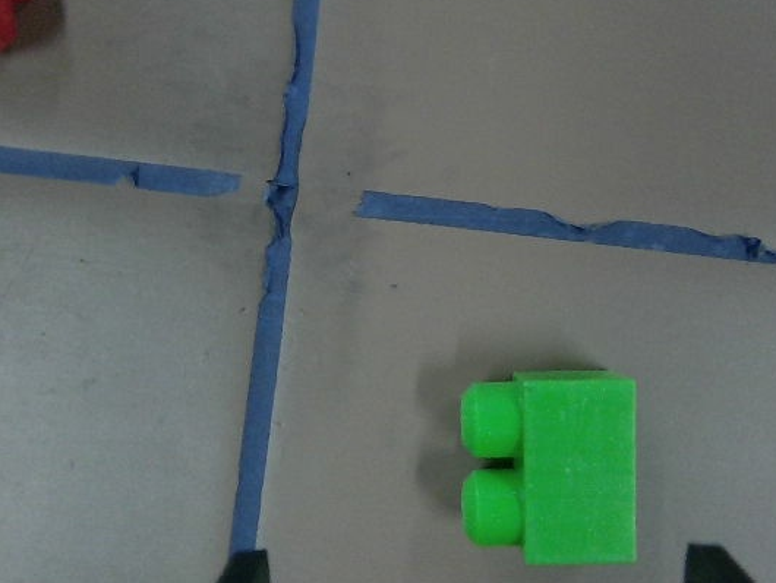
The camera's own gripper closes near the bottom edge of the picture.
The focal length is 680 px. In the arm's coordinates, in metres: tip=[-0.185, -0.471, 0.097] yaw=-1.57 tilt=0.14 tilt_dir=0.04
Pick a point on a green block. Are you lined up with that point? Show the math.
Green block: at (561, 504)
Going straight down, the gripper lands at: (458, 484)
Offset right in the image ≈ 0.034 m
Offset up in the image ≈ -0.003 m
Image right, in the arm's axes = (cos(yaw), sin(yaw)) = (cos(-1.57), sin(-1.57)) = (0.001, -1.000)
Image up, in the arm's axes = (-sin(yaw), cos(yaw)) = (1.000, 0.001)
Move = offset right × image right + offset up × image up = 0.034 × (0.001, -1.000) + (-0.003) × (1.000, 0.001) = (-0.003, -0.034) m
New position = tip + move = (-0.185, -0.471) + (-0.003, -0.034) = (-0.188, -0.505) m
Length of the move = √((-0.003)² + (-0.034)²) = 0.034 m
Lined up (within 0.02 m)? 0.034 ≥ 0.02, so no
